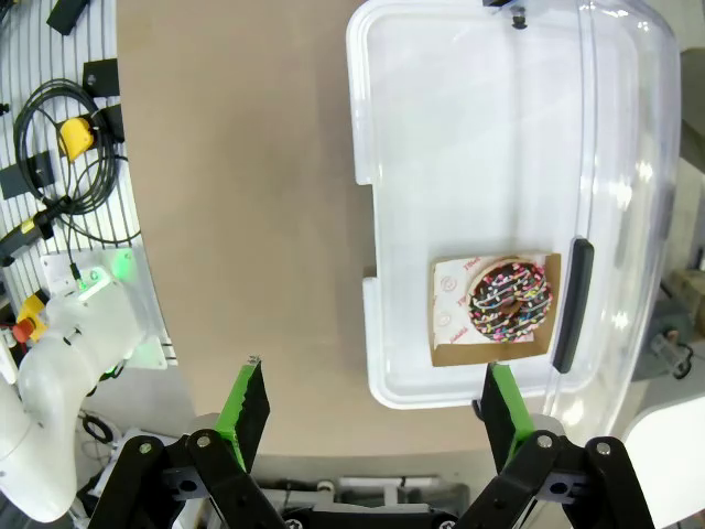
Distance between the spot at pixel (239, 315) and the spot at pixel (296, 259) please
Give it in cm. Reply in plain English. Close to 10.4 cm.
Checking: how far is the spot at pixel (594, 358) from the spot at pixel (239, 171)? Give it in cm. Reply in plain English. It comes to 50.0 cm.
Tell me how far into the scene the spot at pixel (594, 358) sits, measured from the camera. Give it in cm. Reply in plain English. It's about 46.2 cm away.
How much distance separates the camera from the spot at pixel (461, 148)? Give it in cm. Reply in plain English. Approximately 37.1 cm.
